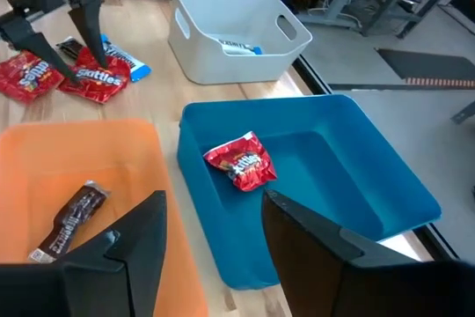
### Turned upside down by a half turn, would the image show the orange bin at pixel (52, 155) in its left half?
no

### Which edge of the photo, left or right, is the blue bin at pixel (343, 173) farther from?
left

